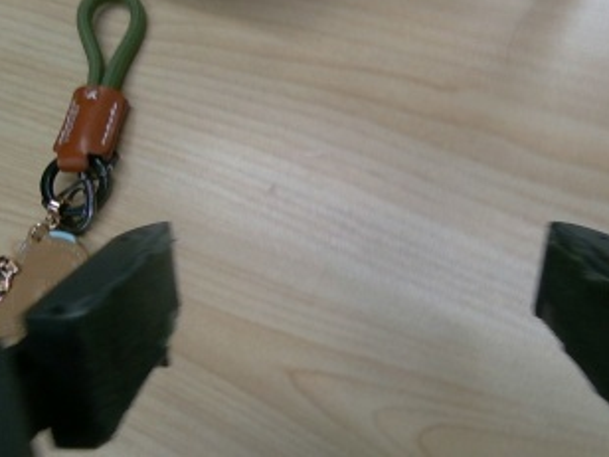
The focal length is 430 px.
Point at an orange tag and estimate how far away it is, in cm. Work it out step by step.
Position in the image: (95, 113)
Edge pixels: (64, 121), (116, 139)
Span in pixels = sqrt((116 - 64)^2 + (139 - 121)^2) = 55 px
True span ≈ 2.3 cm
Distance from the camera = focal length * true span / span in pixels = 430 * 2.3 / 55 = 18.0 cm
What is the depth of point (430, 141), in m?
0.17
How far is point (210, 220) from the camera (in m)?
0.17
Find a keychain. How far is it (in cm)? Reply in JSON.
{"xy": [12, 283], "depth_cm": 16.7}
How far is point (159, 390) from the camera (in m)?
0.15
